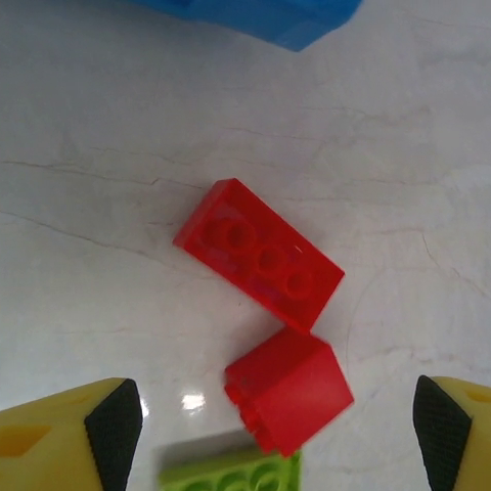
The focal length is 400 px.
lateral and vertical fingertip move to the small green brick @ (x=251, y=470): Left by 0.011 m and down by 0.094 m.
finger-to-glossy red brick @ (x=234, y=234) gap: 0.072 m.
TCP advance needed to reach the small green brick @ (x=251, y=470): 0.047 m.
